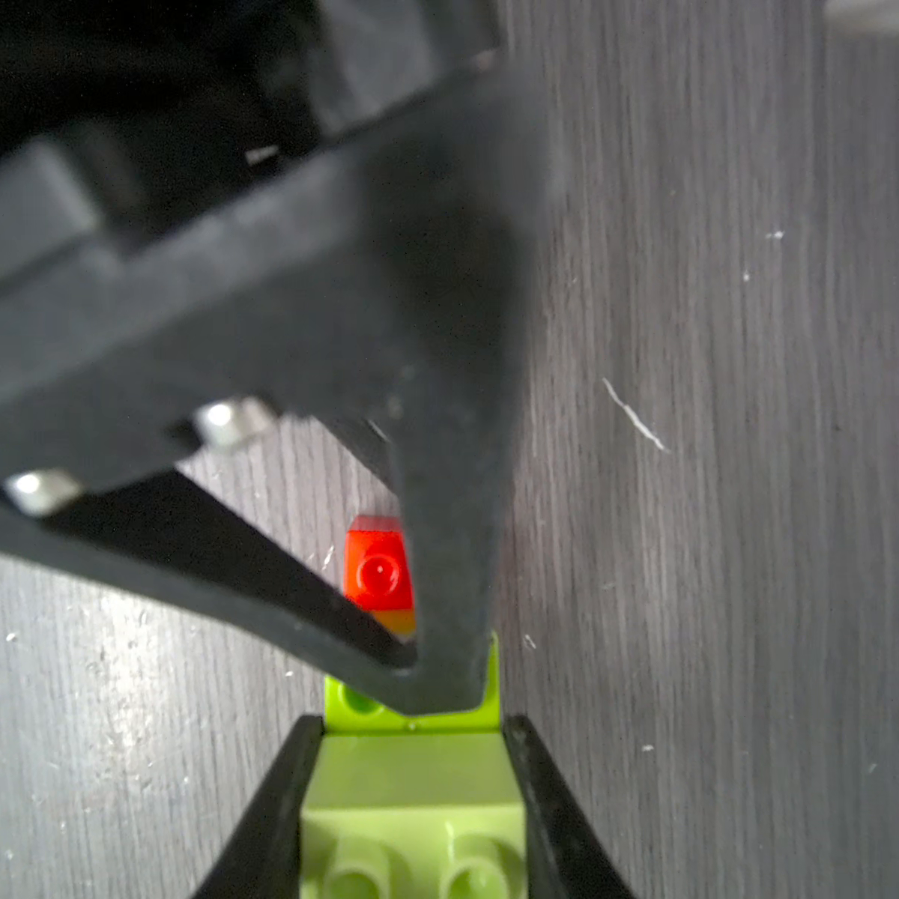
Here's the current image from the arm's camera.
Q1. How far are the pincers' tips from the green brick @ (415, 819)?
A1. Something like 24 millimetres.

